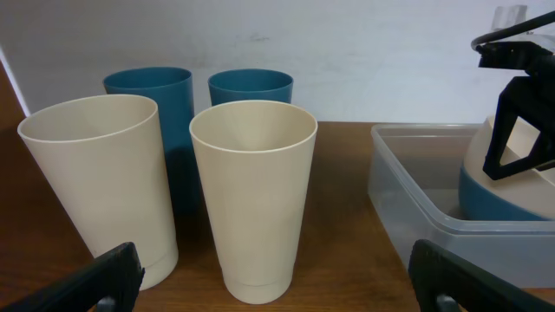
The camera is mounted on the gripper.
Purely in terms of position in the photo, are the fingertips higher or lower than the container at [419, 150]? Lower
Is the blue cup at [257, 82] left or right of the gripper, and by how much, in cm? Left: 2.5 centimeters
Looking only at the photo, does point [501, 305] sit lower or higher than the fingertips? Lower
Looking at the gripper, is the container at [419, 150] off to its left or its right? Right
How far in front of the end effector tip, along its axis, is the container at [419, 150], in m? 0.278 meters
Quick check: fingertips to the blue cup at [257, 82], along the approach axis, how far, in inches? 10.5 inches
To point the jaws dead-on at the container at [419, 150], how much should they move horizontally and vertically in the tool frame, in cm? Right: 19.2 centimeters, then down: 8.9 centimeters
